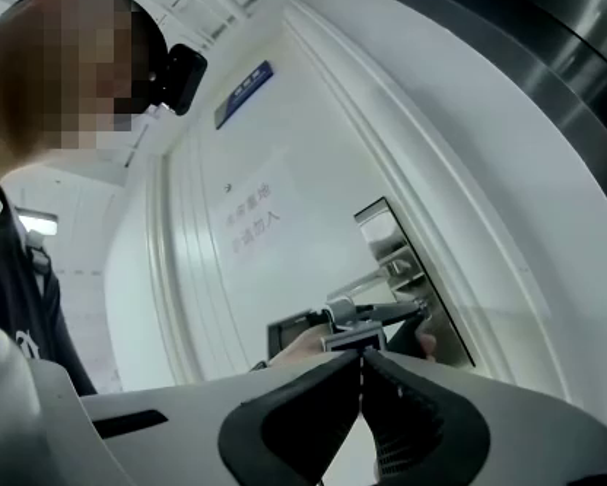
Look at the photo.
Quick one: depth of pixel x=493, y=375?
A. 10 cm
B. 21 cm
B.
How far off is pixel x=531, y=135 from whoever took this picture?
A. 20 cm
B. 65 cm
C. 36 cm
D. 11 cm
A.
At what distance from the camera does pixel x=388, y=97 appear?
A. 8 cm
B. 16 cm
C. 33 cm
C.
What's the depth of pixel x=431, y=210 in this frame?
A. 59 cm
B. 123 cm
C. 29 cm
C.
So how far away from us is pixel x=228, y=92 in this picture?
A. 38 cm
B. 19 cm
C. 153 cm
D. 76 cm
D.
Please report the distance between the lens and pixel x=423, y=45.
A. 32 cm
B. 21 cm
A.
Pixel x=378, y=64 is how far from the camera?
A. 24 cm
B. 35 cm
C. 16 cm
B.
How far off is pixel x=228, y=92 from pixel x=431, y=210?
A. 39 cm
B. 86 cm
B.
